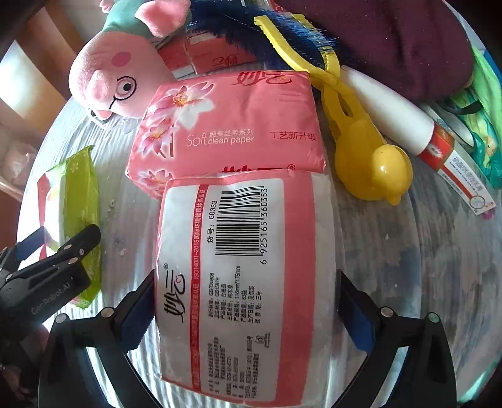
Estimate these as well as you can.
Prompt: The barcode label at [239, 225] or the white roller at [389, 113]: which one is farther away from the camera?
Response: white roller

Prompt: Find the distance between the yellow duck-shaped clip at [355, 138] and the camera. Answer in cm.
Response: 10.3

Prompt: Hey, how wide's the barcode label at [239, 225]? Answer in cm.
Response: 2.1

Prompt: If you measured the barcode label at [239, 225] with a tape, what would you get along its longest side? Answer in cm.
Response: 3.1

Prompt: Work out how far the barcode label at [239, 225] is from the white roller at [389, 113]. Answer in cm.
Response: 15.8

